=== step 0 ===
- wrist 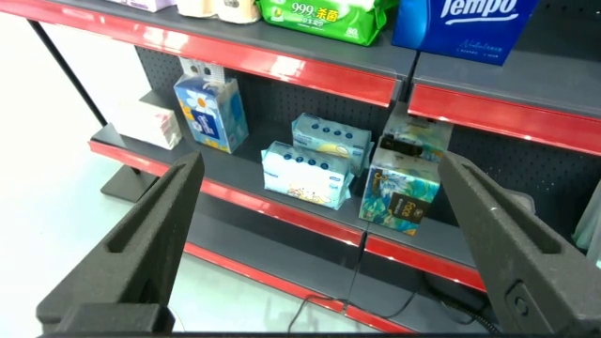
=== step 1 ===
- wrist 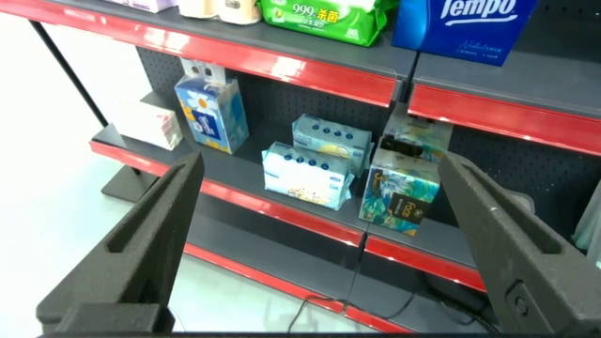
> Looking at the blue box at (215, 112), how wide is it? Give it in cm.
15.6 cm
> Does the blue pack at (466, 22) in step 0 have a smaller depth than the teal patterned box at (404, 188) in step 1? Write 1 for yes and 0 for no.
1
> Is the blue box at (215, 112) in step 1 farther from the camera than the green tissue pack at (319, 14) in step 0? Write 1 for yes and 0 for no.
1
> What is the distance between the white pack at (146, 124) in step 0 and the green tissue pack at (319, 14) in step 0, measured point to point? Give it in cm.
58.8 cm
